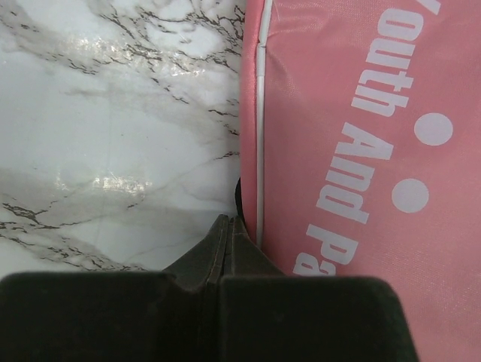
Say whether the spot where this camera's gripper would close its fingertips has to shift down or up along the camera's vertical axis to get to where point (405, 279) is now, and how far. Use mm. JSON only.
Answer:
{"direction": "down", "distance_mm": 19}

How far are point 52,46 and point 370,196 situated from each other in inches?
5.68

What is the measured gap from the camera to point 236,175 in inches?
5.84

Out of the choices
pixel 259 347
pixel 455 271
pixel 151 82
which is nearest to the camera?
pixel 259 347

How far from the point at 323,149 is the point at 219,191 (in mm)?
55

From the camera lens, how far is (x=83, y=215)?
0.460 ft

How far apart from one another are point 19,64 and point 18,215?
0.067 meters

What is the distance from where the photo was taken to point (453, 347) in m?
0.114

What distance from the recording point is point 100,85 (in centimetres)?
12.8

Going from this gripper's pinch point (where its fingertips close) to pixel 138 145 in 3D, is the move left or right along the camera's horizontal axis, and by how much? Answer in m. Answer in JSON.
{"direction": "left", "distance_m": 0.042}

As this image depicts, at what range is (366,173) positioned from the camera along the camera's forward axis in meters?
0.118

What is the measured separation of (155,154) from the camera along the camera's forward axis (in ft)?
0.456

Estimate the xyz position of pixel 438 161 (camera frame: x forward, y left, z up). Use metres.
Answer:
(0.112, -0.076, 0.009)

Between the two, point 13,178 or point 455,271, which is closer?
point 455,271

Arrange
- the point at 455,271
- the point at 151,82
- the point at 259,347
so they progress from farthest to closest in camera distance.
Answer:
the point at 151,82 → the point at 455,271 → the point at 259,347

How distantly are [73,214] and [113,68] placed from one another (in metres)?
0.070

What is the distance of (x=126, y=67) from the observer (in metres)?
0.128

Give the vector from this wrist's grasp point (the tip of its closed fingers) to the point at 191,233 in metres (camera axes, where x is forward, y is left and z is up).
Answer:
(0.003, 0.020, -0.006)

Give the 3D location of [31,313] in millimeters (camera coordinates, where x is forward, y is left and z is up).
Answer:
(31, 22, -14)

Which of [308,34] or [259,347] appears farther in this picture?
[308,34]

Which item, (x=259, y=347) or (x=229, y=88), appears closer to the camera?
(x=259, y=347)

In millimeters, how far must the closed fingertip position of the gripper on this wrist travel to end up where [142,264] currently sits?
51

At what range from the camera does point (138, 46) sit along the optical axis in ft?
0.415

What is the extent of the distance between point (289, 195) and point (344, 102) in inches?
1.76

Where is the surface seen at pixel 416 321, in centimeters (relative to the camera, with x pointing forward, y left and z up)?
(11.5, -6.9, -5.4)

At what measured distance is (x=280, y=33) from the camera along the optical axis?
0.127 meters

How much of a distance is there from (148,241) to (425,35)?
153 mm
